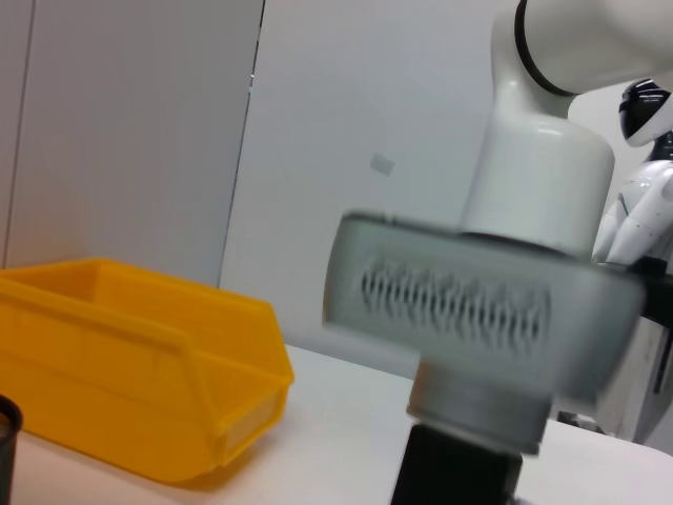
(1) So which is further, pixel (145, 148) or pixel (165, 364)?
Solution: Pixel (145, 148)
(2) What depth would a depth sensor at the camera report for pixel (207, 438)? No need to be exact.
Solution: 44 cm
(3) What's the z-distance of pixel (122, 288) from the camera? No need to be exact.
Solution: 60 cm
(4) What's the range from the camera to pixel (290, 36)? No need to be exact.
Solution: 85 cm
(5) What's the length of the vector from pixel (290, 36) to pixel (122, 288)? No need to be exact.
Solution: 43 cm
(6) Compute the depth of pixel (39, 215) in camera coordinates. No need to be exact.
Solution: 54 cm
